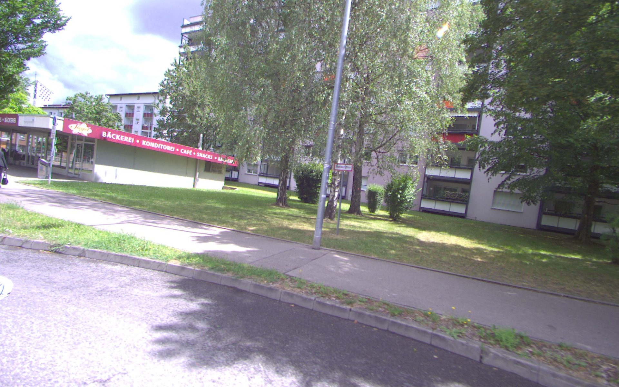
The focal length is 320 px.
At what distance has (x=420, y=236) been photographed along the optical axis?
1194cm

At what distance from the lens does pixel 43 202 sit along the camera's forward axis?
9.81 m

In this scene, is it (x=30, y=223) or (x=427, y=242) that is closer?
(x=30, y=223)

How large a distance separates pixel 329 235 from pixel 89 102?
220 feet

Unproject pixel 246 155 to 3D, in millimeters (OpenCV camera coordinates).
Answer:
(-1737, -1203, 8581)

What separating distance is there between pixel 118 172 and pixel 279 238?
59.2ft

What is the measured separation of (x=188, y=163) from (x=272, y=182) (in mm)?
12999

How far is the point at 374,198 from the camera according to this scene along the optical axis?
809 inches

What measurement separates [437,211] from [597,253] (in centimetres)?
1395

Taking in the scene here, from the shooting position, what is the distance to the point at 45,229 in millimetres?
6236

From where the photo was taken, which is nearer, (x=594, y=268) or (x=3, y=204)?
(x=3, y=204)

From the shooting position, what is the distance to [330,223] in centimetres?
1223

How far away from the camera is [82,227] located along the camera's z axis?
21.9ft

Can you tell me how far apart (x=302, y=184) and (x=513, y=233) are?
13.3 metres

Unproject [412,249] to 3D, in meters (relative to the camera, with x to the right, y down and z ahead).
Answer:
(2.83, 1.27, 8.88)

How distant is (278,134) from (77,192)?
29.3 feet

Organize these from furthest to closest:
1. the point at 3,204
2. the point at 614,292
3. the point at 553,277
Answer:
the point at 3,204 > the point at 553,277 > the point at 614,292

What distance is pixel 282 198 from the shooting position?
16905mm

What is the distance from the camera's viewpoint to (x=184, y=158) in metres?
25.5

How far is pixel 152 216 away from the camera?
30.7 ft

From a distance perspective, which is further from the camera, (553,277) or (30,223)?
(553,277)

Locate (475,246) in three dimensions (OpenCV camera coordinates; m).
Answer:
(5.70, 1.48, 11.05)

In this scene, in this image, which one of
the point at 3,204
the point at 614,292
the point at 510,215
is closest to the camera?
the point at 614,292
